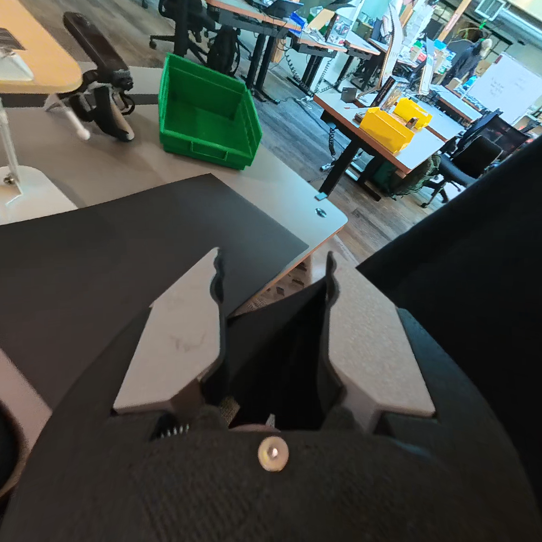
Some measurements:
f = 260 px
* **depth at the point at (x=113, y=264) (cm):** 36.1
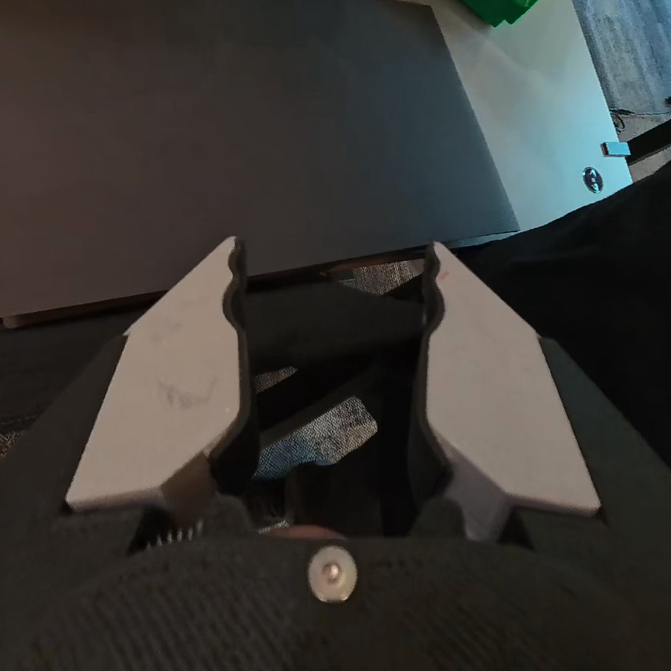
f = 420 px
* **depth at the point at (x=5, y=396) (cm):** 21.8
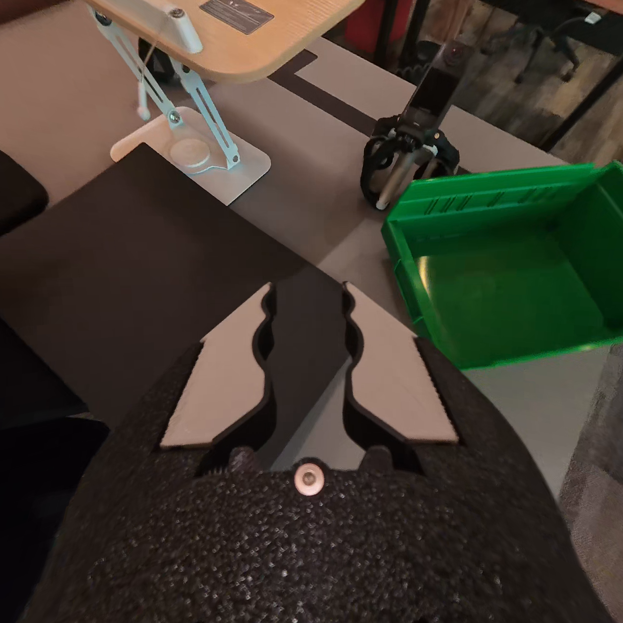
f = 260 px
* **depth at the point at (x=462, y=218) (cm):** 36.5
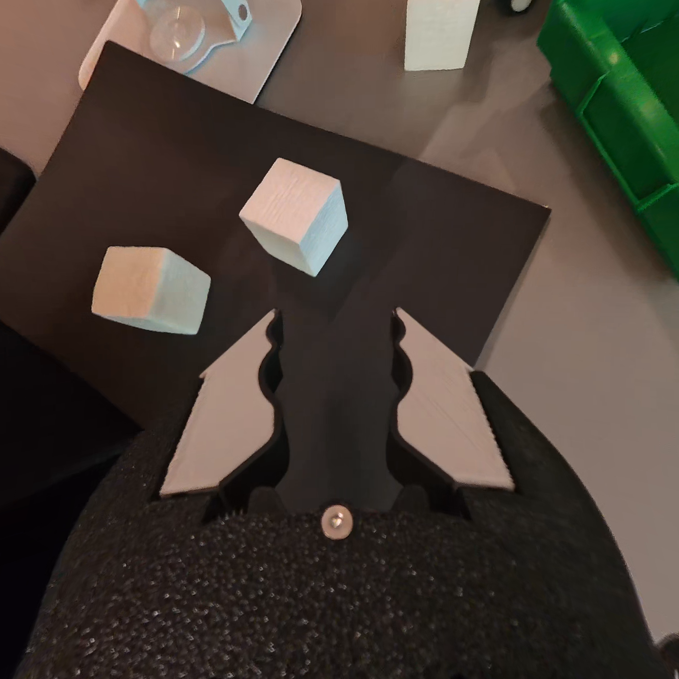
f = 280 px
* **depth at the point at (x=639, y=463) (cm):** 18.1
